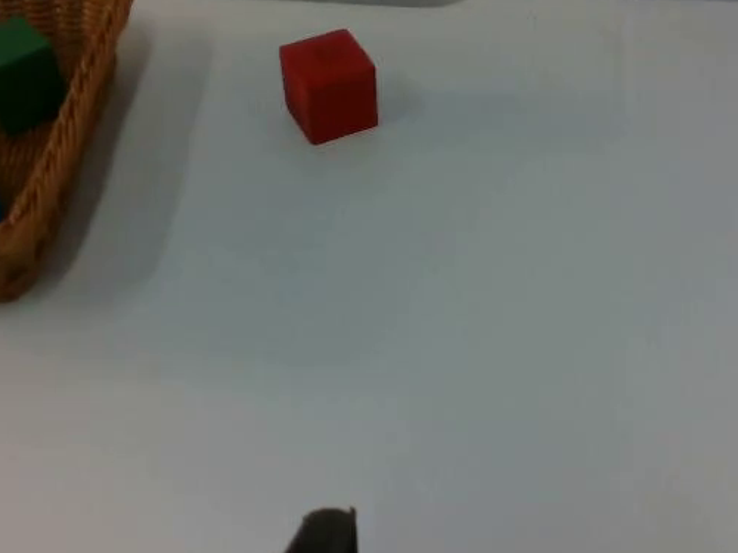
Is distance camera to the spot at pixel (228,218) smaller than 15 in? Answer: No.
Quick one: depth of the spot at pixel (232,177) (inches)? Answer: It's 23.5 in away.
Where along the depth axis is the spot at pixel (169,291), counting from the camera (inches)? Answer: I'd say 20.9 in.
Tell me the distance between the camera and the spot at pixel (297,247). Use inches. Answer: It's 21.7 in away.
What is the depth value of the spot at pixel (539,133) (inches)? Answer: It's 24.2 in away.
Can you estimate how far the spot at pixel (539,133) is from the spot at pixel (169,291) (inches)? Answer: About 10.6 in, straight-line.
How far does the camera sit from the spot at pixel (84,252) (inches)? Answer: It's roughly 21.8 in from the lens.
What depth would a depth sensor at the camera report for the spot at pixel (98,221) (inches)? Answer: The spot at pixel (98,221) sits about 22.6 in away.
